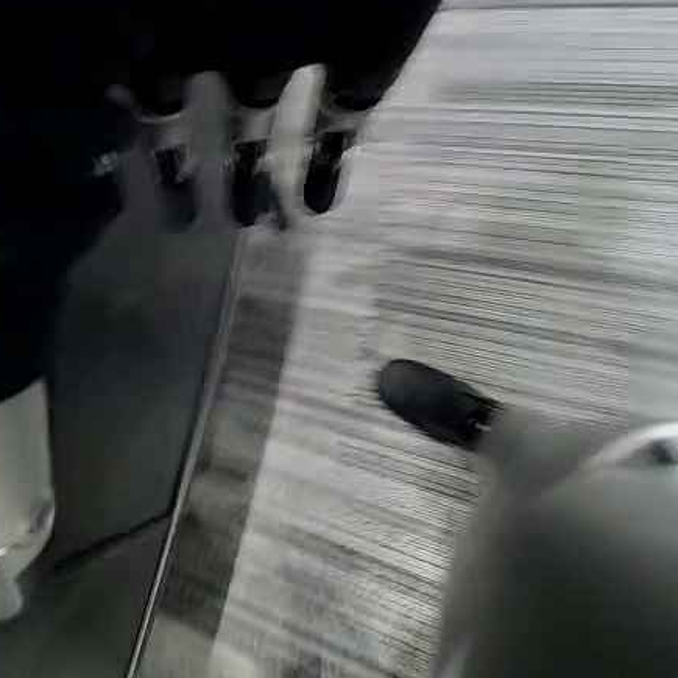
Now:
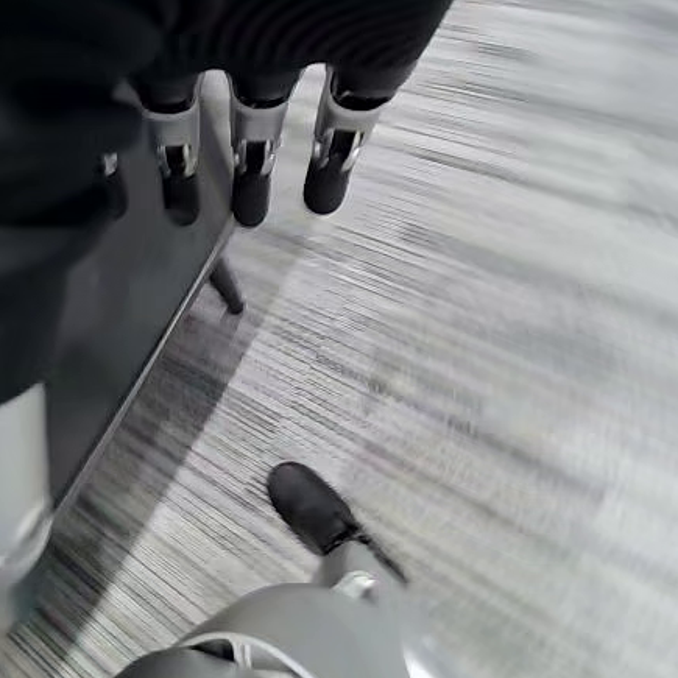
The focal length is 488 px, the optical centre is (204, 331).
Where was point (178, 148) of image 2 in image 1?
on the gripper
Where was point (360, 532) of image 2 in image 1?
[496, 402]
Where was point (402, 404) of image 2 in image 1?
[498, 266]
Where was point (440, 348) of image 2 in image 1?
[522, 196]
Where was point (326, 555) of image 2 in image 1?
[474, 437]
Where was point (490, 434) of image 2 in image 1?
[603, 267]
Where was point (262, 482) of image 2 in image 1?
[368, 388]
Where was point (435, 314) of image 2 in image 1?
[506, 163]
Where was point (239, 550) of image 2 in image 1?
[366, 462]
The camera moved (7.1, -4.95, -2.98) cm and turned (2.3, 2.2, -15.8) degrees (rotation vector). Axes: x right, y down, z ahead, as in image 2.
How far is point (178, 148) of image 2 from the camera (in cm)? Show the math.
Match in image 1: it moves with the camera, so can't triangulate
Depth by eye: about 15.5 cm
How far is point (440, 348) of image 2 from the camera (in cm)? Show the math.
Match in image 1: (522, 196)
Lens distortion: small
Without the rotation = (522, 196) rotated by (-2.3, -2.2, 15.8) degrees = (515, 306)
Shift in x = 515 - 440 = 75 px
Pixels from centre = 515 - 204 = 311 px
Depth = (focal length * move right - pixels from centre * move ahead) / shift = (488 * 7.1 - 311 * (-2.98)) / 75 = (3464.8 - (-926.78)) / 75 = 4391.58 / 75 = 58.6 cm
